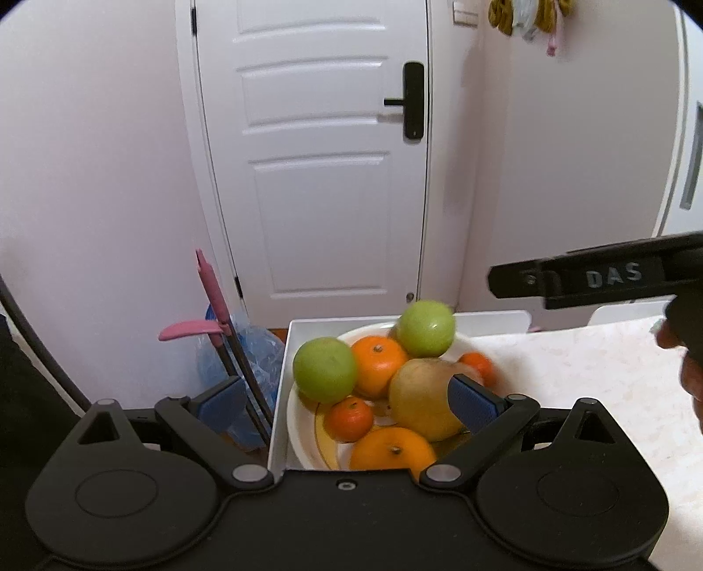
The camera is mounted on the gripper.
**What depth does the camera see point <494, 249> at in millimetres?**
Approx. 1021 millimetres.

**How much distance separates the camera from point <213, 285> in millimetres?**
Approx. 419 millimetres.

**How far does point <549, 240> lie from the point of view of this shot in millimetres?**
Approx. 687 millimetres.

